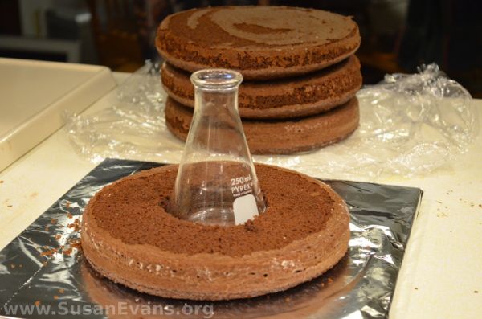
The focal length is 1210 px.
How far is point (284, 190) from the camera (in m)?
1.130
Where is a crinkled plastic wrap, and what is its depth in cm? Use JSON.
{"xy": [371, 153], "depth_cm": 138.4}
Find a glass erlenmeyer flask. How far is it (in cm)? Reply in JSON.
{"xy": [217, 157], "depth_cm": 107.3}
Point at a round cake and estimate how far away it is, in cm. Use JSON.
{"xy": [214, 249], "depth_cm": 102.0}
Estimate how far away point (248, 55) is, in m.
1.311
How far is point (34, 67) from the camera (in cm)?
166.2
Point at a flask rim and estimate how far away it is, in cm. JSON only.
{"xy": [216, 79], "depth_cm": 105.0}
